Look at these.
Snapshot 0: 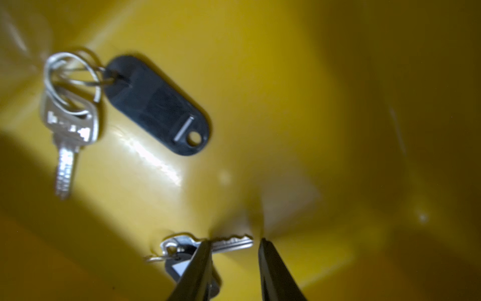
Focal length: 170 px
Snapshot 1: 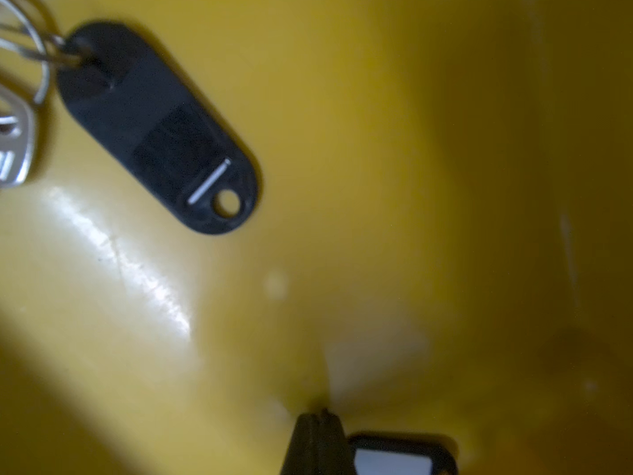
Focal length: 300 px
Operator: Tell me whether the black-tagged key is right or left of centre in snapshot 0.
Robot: left
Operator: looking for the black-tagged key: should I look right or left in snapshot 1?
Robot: left
